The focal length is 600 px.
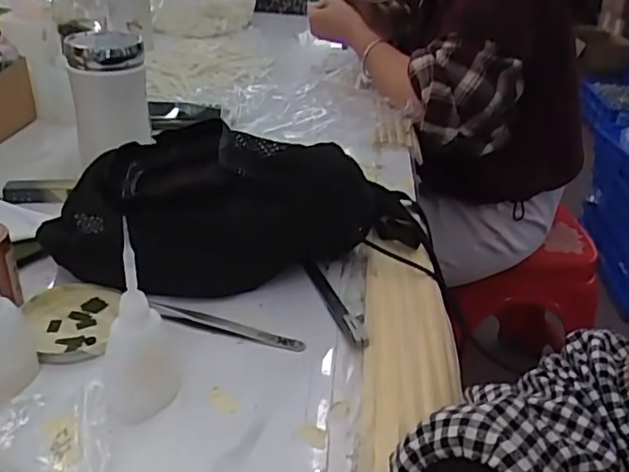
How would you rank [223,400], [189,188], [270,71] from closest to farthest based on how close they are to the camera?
[223,400]
[189,188]
[270,71]

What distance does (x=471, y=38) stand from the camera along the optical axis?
801 mm

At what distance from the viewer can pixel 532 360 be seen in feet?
5.39

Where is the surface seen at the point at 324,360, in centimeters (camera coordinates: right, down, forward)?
(0.7, 8.6, 41.8)

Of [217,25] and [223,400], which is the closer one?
[223,400]

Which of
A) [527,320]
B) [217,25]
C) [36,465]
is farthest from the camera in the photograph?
[527,320]

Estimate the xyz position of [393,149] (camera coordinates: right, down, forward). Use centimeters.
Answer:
(9.9, -10.8, 75.5)

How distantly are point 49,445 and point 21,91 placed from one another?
54.2cm

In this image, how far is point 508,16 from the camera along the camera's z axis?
0.82m

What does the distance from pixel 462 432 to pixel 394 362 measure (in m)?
0.13

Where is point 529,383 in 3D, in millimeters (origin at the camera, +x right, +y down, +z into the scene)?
(139, 96, 391)

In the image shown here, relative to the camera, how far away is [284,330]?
440 millimetres

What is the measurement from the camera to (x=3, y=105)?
717 mm

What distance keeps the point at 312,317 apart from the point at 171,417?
5.31 inches

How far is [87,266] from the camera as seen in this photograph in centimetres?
45.8

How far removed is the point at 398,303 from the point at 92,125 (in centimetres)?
43.4

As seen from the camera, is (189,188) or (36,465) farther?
(189,188)

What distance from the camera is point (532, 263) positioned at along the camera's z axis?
1157 mm

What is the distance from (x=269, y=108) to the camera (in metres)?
0.72

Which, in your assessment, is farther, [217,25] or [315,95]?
[217,25]

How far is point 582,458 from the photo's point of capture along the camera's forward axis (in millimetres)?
304

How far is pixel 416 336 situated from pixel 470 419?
0.513 feet

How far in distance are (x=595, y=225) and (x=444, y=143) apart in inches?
51.71
